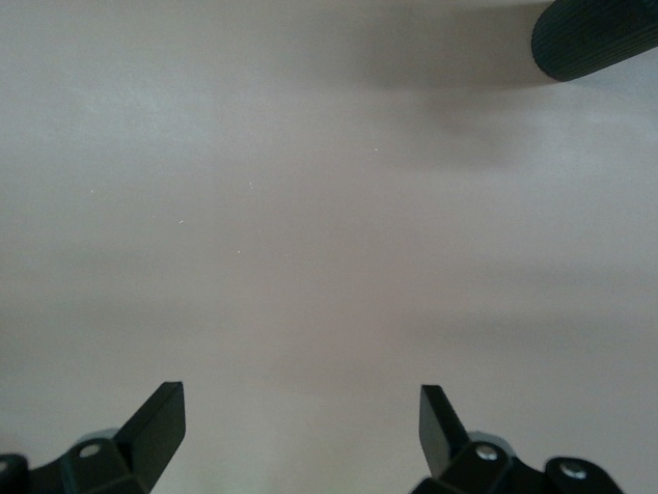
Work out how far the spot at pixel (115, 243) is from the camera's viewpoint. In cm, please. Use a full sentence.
The camera is separated from the spot at pixel (115, 243) by 56.8 cm.
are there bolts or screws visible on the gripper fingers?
yes, you can see round metal ones on the black fingers.
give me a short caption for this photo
a robot gripper over a mostly bare pale surface.
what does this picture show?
it shows two black gripper fingers at the bottom, a plain greyish surface with a few tiny specks, and part of a dark ribbed cylinder in the top right corner.
